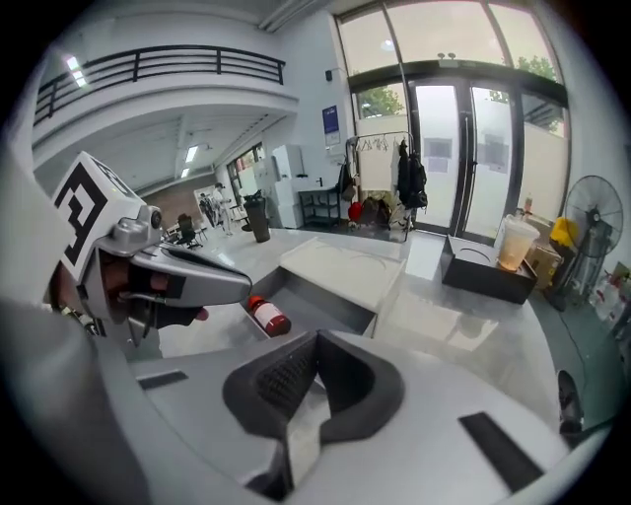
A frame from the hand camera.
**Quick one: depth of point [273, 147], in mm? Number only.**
2978

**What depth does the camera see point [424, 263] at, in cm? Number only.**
37.8

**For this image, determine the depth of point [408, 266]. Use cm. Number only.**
37.5

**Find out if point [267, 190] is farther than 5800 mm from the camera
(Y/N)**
N

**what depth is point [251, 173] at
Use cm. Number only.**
408.7

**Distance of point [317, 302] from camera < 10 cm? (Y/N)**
N

